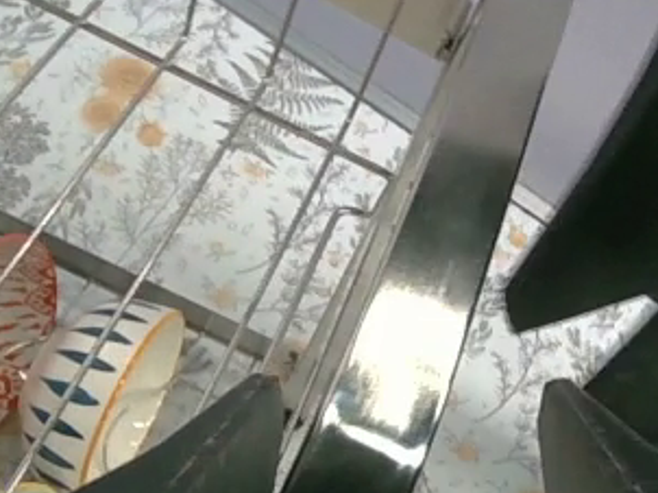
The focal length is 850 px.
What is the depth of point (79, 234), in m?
0.59
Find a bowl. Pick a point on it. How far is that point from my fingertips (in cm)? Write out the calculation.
Where the fingertips would meet: at (405, 386), depth ≈ 14.9 cm
Bowl: at (101, 430), depth ≈ 40.2 cm
Forward = object depth − fingertip depth = 40.2 − 14.9 = 25.3 cm
Right of the fingertips ≈ -15.1 cm
Down from the fingertips ≈ 5.3 cm
Distance = √(forward² + right² + down²) = √(25.3² + (-15.1)² + 5.3²) = 29.9 cm
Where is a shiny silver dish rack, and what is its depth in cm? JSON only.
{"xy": [367, 387], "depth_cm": 14.2}
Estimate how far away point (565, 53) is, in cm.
69.2
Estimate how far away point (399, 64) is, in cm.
75.0
